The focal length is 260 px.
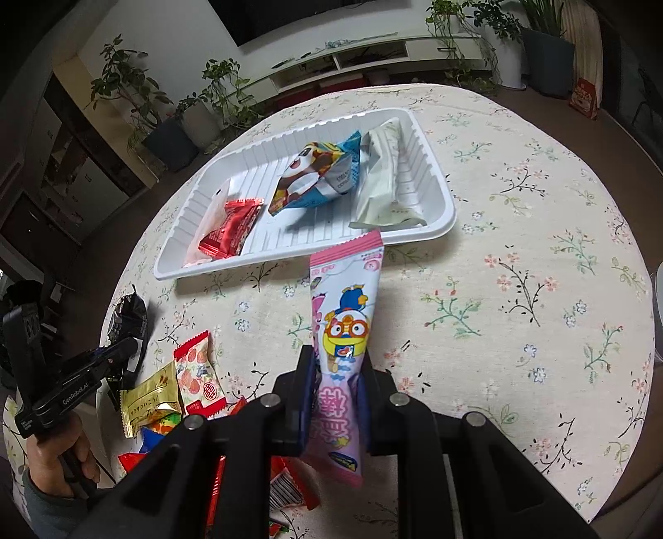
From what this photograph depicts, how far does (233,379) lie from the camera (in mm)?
152

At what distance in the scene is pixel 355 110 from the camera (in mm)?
293

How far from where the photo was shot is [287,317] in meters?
0.161

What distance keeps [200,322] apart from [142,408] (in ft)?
0.300

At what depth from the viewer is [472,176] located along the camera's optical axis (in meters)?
0.171

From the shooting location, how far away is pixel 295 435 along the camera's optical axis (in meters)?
0.065

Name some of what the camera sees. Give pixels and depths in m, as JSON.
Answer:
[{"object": "white tray", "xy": [431, 166], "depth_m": 0.156}, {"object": "pink cartoon packet", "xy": [346, 307], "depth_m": 0.108}]

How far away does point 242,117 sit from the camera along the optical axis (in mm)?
1594

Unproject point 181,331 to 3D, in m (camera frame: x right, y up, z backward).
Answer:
(-0.136, -0.040, -0.196)

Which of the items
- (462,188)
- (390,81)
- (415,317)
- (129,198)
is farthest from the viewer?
(129,198)

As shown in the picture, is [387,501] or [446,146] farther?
[446,146]

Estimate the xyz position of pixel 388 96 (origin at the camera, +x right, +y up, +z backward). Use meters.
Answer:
(0.081, 0.279, -0.291)

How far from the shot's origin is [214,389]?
0.150 metres

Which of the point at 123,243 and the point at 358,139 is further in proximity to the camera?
the point at 123,243

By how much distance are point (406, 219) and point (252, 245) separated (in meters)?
0.132

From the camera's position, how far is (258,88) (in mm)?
1448

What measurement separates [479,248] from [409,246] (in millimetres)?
47

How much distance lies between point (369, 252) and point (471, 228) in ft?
0.286
